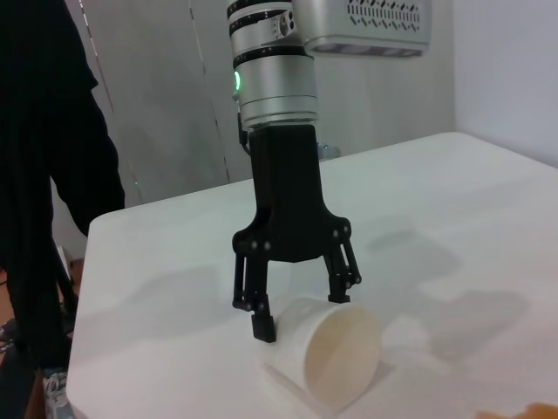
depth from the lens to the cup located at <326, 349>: 35.4cm
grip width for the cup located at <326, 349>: 8.2cm
